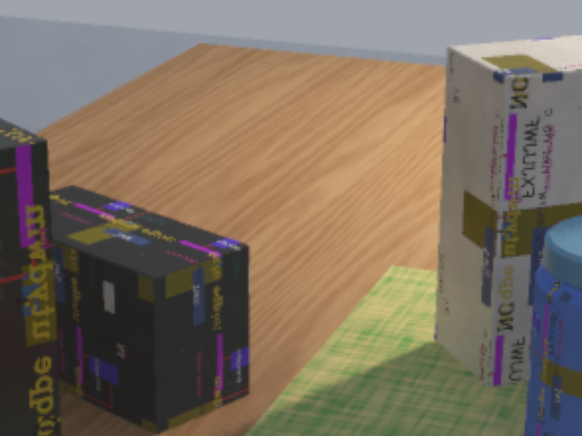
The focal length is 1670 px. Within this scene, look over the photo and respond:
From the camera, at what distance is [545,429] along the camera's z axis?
73.6cm

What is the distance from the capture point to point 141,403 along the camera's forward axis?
0.791 m

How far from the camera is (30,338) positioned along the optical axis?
2.301 ft

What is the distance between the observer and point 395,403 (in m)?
0.822

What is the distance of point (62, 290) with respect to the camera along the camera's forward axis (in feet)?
2.670

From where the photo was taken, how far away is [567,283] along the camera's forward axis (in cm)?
71.2

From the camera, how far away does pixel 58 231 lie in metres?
0.820

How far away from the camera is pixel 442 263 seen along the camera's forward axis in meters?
0.875

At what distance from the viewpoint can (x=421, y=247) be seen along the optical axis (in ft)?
3.395
